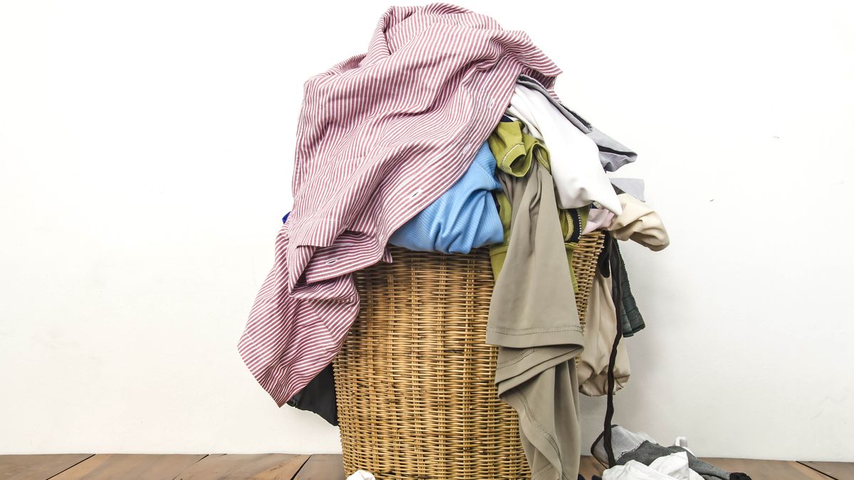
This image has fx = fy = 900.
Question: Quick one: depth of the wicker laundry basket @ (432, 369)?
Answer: That's 5 ft.

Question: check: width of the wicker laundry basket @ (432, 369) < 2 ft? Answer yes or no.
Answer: Yes.

